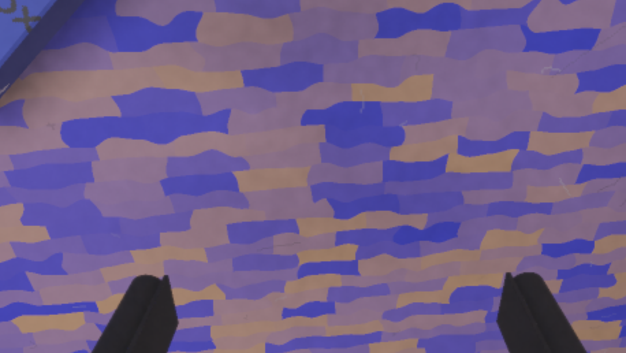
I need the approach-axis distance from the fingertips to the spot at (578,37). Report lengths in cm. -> 10.8 cm.
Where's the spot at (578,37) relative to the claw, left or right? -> Right.
